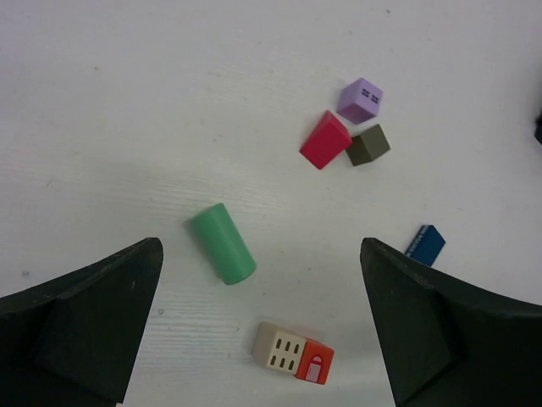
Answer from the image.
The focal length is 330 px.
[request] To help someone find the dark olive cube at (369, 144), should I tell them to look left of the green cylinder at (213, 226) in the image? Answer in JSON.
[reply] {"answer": "no"}
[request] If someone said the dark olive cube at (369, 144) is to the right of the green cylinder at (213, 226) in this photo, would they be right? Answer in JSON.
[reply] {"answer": "yes"}
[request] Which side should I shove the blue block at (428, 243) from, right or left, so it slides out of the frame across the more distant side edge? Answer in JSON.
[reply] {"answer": "right"}
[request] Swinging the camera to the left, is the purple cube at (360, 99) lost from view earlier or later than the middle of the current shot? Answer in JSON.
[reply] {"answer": "earlier"}
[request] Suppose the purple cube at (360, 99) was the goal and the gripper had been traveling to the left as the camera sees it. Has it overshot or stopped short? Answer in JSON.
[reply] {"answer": "overshot"}
